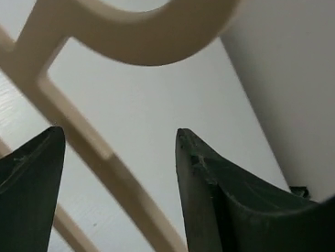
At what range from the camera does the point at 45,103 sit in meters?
0.150

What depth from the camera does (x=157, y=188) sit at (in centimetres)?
38.6

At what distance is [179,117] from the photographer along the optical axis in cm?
43.0

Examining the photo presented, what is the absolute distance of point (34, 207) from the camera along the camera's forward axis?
0.107 meters

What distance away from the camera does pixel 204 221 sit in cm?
9.7

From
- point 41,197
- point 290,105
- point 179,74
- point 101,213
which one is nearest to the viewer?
point 41,197

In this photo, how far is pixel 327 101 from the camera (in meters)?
0.506

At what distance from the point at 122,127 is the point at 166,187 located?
0.085 meters

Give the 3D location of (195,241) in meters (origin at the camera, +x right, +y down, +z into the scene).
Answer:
(0.008, 0.035, 0.113)

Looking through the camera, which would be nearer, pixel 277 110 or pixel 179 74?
pixel 179 74

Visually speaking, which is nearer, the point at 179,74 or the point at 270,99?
the point at 179,74

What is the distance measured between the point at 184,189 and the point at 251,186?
0.164ft

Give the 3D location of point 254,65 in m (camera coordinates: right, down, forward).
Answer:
(0.127, -0.089, 0.535)

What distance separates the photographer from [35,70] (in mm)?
140

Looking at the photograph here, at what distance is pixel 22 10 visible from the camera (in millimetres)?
300

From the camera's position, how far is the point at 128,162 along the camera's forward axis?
1.191ft

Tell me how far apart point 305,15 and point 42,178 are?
43.5 centimetres

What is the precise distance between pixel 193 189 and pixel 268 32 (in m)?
0.434

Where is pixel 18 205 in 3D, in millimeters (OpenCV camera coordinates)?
(-40, 21, 93)

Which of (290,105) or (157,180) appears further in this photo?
(290,105)

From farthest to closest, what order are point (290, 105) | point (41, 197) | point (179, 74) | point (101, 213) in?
point (290, 105) → point (179, 74) → point (101, 213) → point (41, 197)

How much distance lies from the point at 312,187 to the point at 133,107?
1.195 ft

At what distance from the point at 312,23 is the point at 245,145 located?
0.184 metres
